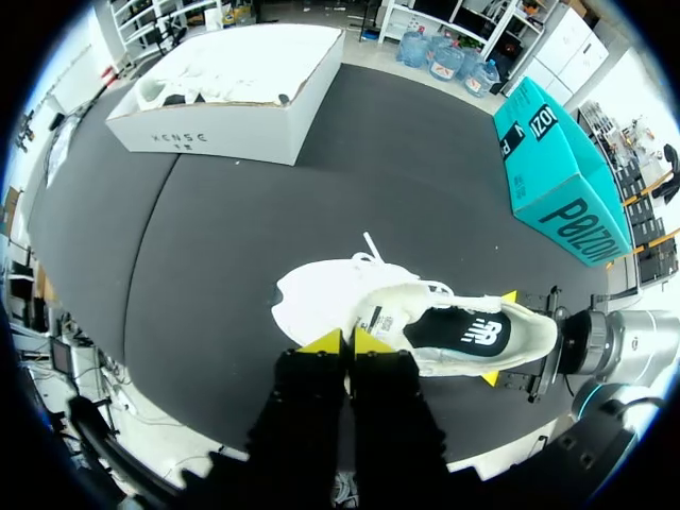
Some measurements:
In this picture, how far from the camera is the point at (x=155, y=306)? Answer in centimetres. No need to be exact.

21 centimetres

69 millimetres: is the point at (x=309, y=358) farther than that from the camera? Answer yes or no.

yes

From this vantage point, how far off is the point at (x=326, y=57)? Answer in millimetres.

226 millimetres

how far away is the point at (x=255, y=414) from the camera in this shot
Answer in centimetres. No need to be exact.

19 centimetres

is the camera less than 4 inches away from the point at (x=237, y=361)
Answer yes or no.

no

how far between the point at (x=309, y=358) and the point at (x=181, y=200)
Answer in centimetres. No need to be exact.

29 centimetres

